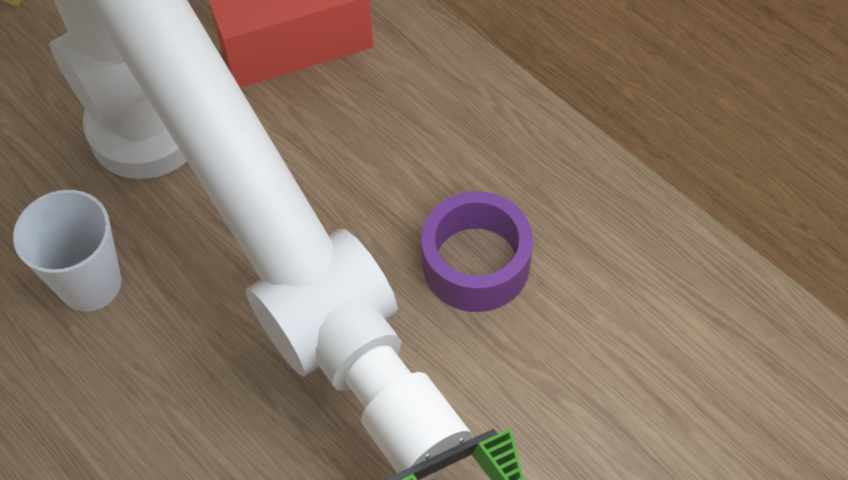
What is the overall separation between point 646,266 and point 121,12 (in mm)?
528

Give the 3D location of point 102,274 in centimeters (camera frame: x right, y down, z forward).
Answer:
(-28.4, 3.0, 110.1)

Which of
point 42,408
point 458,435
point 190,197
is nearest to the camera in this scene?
point 458,435

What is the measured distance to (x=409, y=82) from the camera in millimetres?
1272

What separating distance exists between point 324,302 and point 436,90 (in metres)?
0.344

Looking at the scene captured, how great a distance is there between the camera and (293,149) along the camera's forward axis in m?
1.234

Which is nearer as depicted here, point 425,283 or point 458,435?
point 458,435

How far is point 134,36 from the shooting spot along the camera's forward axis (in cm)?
93.8

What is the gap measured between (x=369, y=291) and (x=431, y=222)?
142 millimetres

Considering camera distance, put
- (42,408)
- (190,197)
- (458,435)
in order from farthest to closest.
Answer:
(190,197) → (42,408) → (458,435)

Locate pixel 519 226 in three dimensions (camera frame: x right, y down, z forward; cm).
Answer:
(8.6, -1.2, 113.0)

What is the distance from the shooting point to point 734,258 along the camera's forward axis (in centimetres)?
116.4

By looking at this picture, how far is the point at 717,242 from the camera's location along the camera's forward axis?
117.3cm

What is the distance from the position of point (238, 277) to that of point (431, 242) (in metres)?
0.187

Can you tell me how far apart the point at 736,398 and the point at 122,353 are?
21.62 inches

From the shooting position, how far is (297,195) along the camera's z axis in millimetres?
1004

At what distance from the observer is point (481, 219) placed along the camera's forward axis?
117.0 cm

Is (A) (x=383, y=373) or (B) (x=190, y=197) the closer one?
(A) (x=383, y=373)

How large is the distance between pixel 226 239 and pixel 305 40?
0.720 feet

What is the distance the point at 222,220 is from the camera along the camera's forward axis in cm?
119.5

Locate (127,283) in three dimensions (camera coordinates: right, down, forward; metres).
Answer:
(-0.276, 0.041, 1.163)

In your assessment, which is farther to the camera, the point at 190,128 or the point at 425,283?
the point at 425,283

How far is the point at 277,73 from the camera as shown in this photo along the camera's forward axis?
50.17 inches
